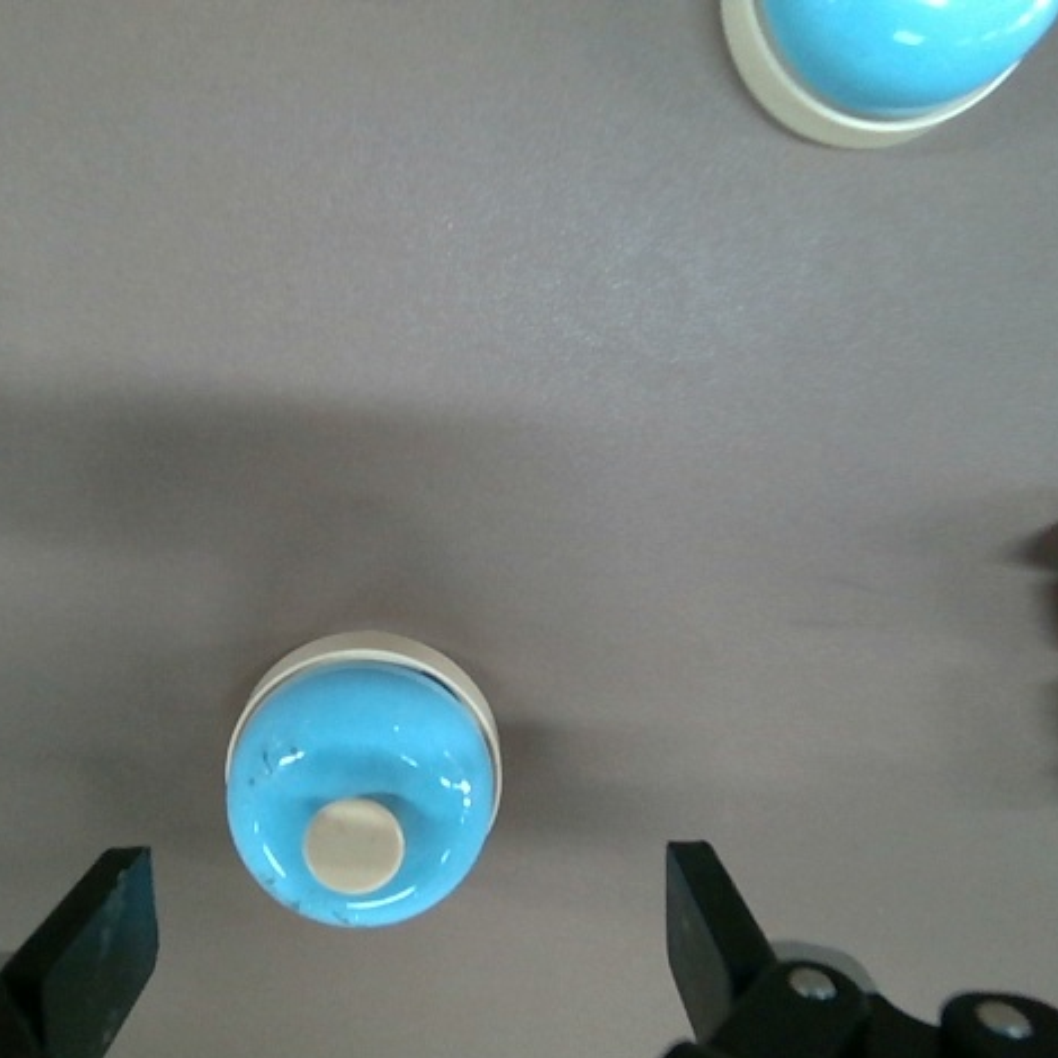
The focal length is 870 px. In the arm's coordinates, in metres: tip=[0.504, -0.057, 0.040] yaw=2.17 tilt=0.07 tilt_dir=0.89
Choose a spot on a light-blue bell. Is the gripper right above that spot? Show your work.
Light-blue bell: at (363, 759)
Where the gripper would land: (410, 837)
Offset right in the picture: about -0.009 m
Offset up in the picture: about 0.015 m
Picture right, in the arm's axes = (cos(yaw), sin(yaw)) = (cos(2.17), sin(2.17)) = (-0.564, 0.826)
Picture up, in the arm's axes = (-sin(yaw), cos(yaw)) = (-0.826, -0.564)
Move = offset right * picture right + offset up * picture up = -0.009 * (-0.564, 0.826) + 0.015 * (-0.826, -0.564) = (-0.007, -0.016) m
New position = tip + move = (0.504, -0.057) + (-0.007, -0.016) = (0.497, -0.073) m
Distance to move = sqrt((-0.007)^2 + (-0.016)^2) = 0.017 m
Lined up (within 0.02 m)? 0.017 < 0.02, so yes
